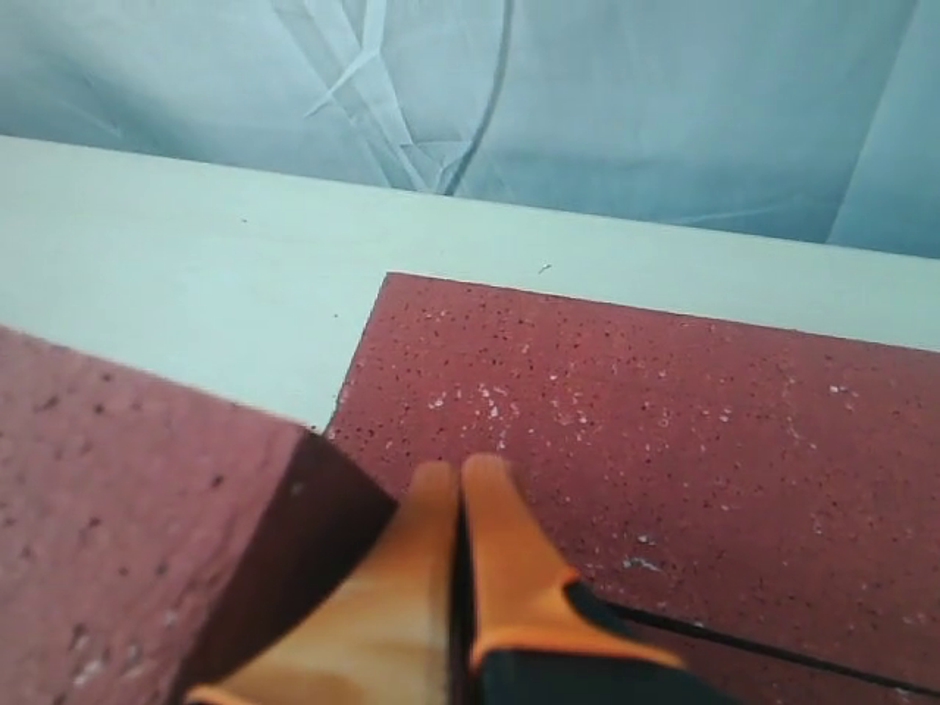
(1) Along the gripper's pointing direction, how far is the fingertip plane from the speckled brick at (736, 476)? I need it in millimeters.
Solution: 121 mm.
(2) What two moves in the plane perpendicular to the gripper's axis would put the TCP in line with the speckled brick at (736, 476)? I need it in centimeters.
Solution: Right 9.8 cm; down 7.0 cm.
